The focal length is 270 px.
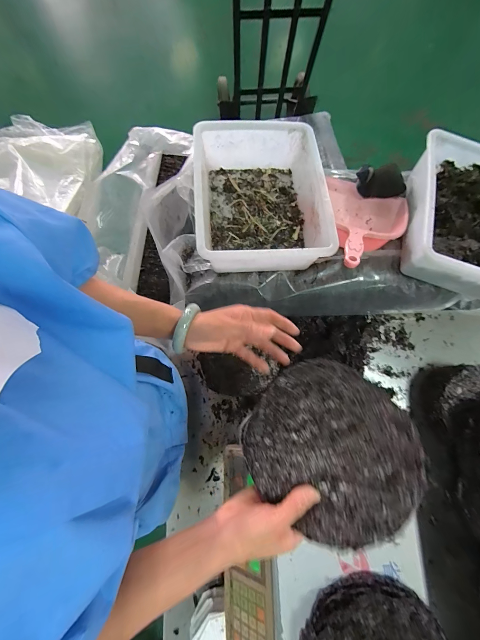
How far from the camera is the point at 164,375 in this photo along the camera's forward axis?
19.52 inches

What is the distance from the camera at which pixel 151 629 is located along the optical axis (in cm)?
120.1

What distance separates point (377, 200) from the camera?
2.270 feet

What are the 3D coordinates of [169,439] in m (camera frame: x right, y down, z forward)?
(-0.133, 0.226, 0.515)

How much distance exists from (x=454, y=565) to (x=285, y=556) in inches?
25.52

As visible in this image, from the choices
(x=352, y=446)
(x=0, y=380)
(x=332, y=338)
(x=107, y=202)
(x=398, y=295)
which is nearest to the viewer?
(x=0, y=380)

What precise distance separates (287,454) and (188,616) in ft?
1.93

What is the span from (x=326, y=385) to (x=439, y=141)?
683 mm

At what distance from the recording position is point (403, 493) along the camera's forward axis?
29.6 centimetres

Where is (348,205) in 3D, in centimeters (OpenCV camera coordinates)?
(27.6, -29.0, 68.8)

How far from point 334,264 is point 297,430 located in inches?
16.80

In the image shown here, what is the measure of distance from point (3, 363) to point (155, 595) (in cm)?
27.7

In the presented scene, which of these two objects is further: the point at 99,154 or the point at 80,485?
the point at 99,154

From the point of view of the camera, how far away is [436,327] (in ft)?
2.55

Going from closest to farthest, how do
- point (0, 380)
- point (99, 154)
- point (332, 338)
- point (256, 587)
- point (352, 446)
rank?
1. point (0, 380)
2. point (352, 446)
3. point (256, 587)
4. point (332, 338)
5. point (99, 154)

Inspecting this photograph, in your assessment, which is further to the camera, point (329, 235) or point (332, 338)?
point (332, 338)

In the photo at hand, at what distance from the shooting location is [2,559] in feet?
0.55

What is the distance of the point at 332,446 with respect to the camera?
33.7 cm

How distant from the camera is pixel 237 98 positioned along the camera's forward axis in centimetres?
149.6

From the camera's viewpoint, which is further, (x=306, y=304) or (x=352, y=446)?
(x=306, y=304)

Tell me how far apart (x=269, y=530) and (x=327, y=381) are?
184 millimetres

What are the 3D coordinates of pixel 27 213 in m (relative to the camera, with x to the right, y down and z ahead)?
(-0.188, -0.094, 0.240)

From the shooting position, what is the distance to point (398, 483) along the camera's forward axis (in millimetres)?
301
